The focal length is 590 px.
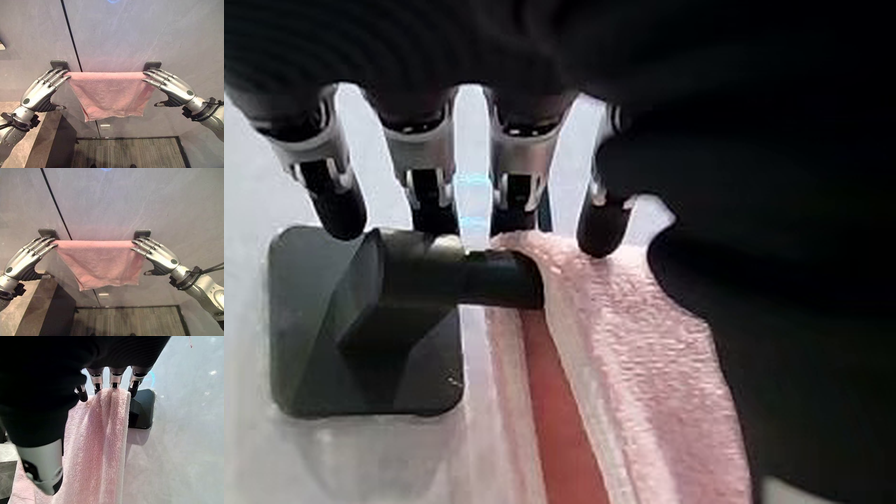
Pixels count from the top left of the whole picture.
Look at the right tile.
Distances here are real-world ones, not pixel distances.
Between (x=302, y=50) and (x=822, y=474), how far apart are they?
0.273 feet

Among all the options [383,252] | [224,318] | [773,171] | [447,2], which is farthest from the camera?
[224,318]

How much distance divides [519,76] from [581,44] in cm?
3.1

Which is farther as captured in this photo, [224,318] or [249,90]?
[224,318]

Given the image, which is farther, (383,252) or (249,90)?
(383,252)

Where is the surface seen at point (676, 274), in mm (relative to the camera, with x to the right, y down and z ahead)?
(13, 3, 70)

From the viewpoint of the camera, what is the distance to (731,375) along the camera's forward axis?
69 mm

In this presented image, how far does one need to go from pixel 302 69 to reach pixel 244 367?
0.161 meters

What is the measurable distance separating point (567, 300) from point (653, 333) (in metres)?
0.029

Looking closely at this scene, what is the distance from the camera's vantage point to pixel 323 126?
0.399 ft

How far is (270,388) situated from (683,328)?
0.152 metres

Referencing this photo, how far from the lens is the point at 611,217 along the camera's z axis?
173 millimetres

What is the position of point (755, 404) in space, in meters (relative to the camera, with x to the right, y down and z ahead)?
(0.021, 0.017, 0.066)

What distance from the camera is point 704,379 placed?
0.188m

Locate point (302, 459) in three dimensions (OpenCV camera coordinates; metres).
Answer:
(-0.096, 0.078, 0.206)

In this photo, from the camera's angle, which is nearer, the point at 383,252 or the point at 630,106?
the point at 630,106

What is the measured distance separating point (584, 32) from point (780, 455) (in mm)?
50

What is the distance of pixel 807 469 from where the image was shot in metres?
0.063

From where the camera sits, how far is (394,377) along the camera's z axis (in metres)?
0.227

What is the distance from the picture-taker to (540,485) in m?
0.184

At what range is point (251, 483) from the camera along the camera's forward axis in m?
0.195

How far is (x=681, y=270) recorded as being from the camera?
0.069m

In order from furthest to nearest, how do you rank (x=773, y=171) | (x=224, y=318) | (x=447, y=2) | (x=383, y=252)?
1. (x=224, y=318)
2. (x=383, y=252)
3. (x=447, y=2)
4. (x=773, y=171)
